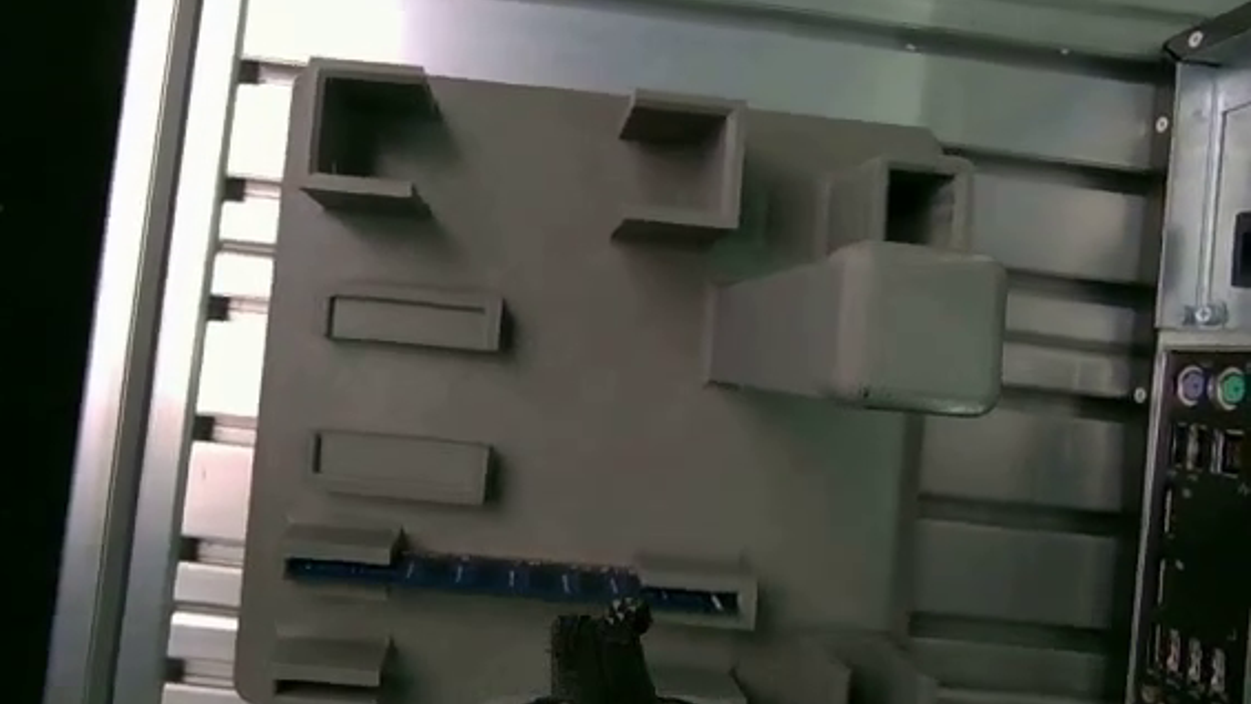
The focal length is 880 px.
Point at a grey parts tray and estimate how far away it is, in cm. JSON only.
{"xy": [539, 401], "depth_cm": 28.4}
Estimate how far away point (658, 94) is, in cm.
25.0
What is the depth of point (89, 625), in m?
0.28
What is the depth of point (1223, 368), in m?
0.26
